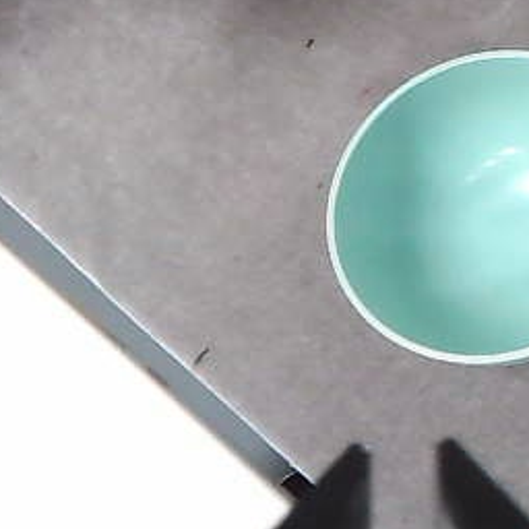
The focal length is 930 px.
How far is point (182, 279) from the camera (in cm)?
42.1
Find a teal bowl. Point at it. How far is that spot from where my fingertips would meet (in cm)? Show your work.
Where the fingertips would meet: pixel (406, 473), depth ≈ 12.3 cm
Teal bowl: pixel (494, 199), depth ≈ 38.6 cm
Ahead = object depth - fingertip depth = 38.6 - 12.3 = 26.3 cm
Right of the fingertips ≈ 3.9 cm
Down from the fingertips ≈ -5.0 cm
Straight-line distance = sqrt(ahead^2 + right^2 + down^2) = sqrt(26.3^2 + 3.9^2 + (-5.0)^2) = 27.1 cm
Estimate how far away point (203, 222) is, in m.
0.429
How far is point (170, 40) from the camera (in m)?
0.474
